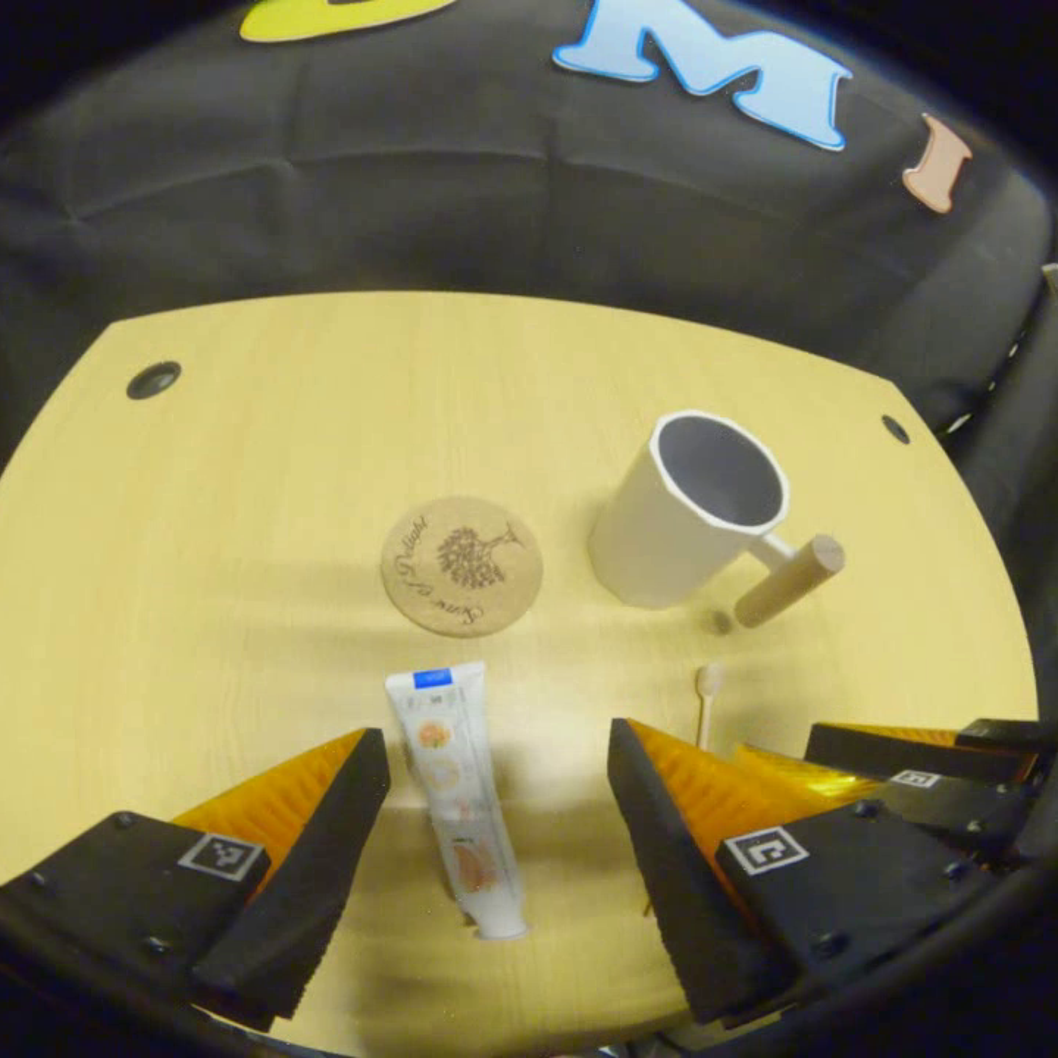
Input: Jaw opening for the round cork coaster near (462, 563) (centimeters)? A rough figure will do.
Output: 9 centimeters
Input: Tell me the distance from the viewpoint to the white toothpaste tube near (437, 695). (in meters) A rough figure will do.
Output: 0.21 meters
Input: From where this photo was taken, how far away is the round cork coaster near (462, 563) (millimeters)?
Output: 256 millimeters
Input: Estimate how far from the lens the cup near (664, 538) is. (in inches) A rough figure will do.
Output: 8 inches
